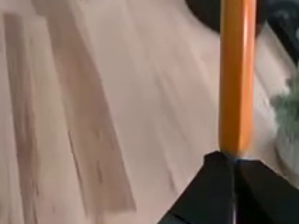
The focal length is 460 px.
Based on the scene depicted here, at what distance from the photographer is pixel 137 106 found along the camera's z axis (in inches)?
17.86

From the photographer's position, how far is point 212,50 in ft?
1.932

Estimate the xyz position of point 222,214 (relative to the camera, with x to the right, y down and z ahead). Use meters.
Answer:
(0.012, 0.016, 0.073)

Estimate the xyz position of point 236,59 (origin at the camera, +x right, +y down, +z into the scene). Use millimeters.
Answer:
(19, -11, 99)

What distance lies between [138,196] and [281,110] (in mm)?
168

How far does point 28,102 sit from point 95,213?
4.55 inches

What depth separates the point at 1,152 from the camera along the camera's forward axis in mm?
356

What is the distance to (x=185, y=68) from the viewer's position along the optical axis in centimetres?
53.4

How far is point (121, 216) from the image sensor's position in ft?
1.180

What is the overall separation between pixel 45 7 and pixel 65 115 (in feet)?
0.506

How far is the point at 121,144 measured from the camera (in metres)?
0.412

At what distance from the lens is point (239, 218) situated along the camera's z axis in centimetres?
9.1

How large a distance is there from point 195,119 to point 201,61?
0.349 feet

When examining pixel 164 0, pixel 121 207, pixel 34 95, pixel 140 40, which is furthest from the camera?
pixel 164 0

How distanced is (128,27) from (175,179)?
0.214 m

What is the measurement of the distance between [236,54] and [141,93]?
1.223 ft

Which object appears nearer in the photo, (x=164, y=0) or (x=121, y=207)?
(x=121, y=207)

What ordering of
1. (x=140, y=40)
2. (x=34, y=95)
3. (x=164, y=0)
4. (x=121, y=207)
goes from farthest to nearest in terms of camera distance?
(x=164, y=0), (x=140, y=40), (x=34, y=95), (x=121, y=207)

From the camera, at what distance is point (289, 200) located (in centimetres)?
7.8

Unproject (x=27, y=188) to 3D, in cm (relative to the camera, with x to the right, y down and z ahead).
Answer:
(-8.7, 5.5, 34.4)

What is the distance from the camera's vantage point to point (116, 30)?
52.7cm

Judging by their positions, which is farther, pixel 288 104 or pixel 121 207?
pixel 288 104
